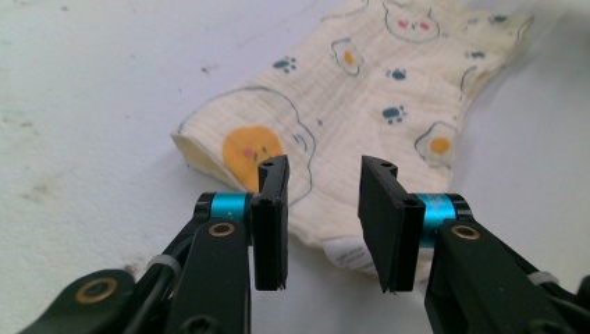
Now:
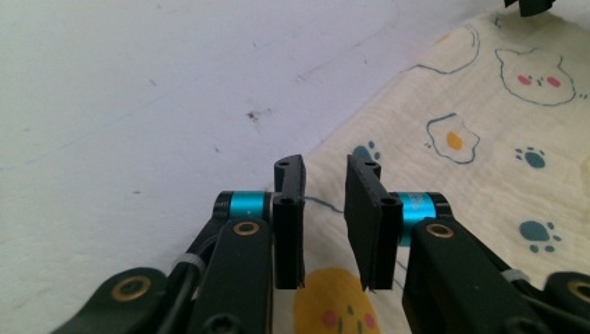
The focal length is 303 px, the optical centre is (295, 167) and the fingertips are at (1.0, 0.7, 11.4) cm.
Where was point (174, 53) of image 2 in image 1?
[147, 38]
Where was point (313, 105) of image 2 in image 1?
[249, 60]
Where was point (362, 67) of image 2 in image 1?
[286, 35]
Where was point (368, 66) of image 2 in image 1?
[290, 33]
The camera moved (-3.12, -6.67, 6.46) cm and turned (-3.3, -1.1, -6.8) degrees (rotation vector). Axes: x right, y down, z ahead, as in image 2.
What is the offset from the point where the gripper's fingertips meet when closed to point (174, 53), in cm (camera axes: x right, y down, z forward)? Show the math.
Same point in image 1: (147, 38)
Lens distortion: small
Corrected for the turn = (147, 38) rotated by (3.3, 1.1, 6.8) degrees = (168, 1)
Disparity in y = 1 - 53 = -52 px
Pixels from centre = 1 - 167 = -166 px
Depth = (focal length * move down - pixels from centre * move ahead) / disparity = (303 * (-6.67) - (-166) * 6.46) / (-52) = (-2021.01 - (-1072.36)) / (-52) = -948.65 / (-52) = 18.2 cm
Right of the camera = (x - centre x) * depth / focal length = (174 - 295) * 18.2 / 303 = -7.3 cm
Down from the camera = (y - centre y) * depth / focal length = (53 - 167) * 18.2 / 303 = -6.8 cm
Offset = (right, down, depth) - fingertips = (-7.3, -6.8, 18.2) - (1.0, 0.7, 11.4) = (-8.3, -7.5, 6.8) cm
Between the fingers? no
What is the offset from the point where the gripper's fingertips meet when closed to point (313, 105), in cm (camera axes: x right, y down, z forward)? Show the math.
Same point in image 1: (249, 60)
Lens distortion: small
Corrected for the turn = (249, 60) rotated by (3.3, 1.1, 6.8) degrees = (268, 36)
Disparity in y = 36 - 105 = -69 px
Pixels from centre = 36 - 167 = -131 px
Depth = (focal length * move down - pixels from centre * move ahead) / disparity = (303 * (-6.67) - (-131) * 6.46) / (-69) = (-2021.01 - (-846.26)) / (-69) = -1174.75 / (-69) = 17.0 cm
Right of the camera = (x - centre x) * depth / focal length = (313 - 295) * 17.0 / 303 = 1.0 cm
Down from the camera = (y - centre y) * depth / focal length = (105 - 167) * 17.0 / 303 = -3.5 cm
Offset = (right, down, depth) - fingertips = (1.0, -3.5, 17.0) - (1.0, 0.7, 11.4) = (0.0, -4.2, 5.6) cm
Between the fingers? no
